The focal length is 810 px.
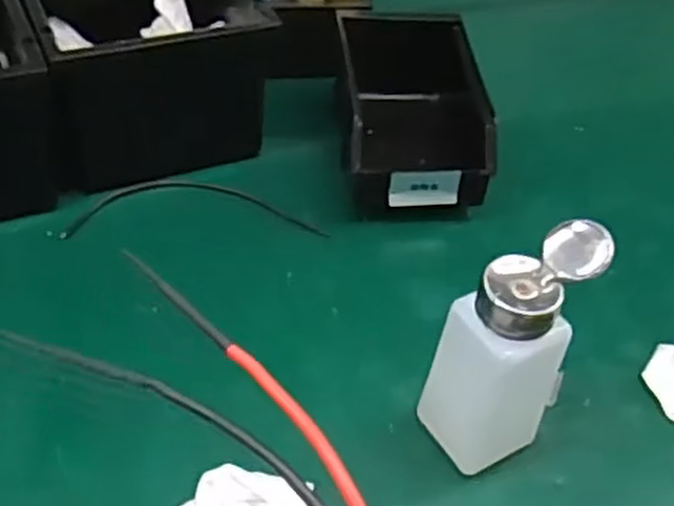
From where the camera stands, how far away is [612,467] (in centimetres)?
46.2

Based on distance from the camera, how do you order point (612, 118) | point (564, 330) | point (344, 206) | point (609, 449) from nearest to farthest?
point (564, 330) → point (609, 449) → point (344, 206) → point (612, 118)

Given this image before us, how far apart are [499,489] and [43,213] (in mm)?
355

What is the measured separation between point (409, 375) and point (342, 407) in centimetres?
4.8

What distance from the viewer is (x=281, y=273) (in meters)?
0.55

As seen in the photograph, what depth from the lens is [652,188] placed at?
0.61 m

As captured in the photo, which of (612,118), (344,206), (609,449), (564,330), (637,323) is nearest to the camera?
(564,330)

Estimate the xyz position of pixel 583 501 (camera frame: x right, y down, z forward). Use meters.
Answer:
(0.139, 0.140, 0.447)

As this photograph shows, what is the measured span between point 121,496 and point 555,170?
39.5 cm

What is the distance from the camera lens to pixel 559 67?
789 millimetres

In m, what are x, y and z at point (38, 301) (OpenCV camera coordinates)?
(-0.190, 0.031, 0.519)

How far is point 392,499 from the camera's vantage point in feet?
1.46

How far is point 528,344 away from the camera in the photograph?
0.39 meters

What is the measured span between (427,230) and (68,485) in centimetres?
29.8

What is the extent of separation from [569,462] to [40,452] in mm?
298

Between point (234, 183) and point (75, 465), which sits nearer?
point (75, 465)

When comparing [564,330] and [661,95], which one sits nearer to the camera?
[564,330]

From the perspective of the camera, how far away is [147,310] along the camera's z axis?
20.62 inches

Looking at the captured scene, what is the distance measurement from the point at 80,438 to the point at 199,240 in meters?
0.17

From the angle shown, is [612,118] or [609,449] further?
[612,118]

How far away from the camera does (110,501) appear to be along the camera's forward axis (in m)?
0.42

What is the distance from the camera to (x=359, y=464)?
17.98 inches

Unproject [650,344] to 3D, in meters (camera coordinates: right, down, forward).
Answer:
(0.206, 0.061, 0.524)
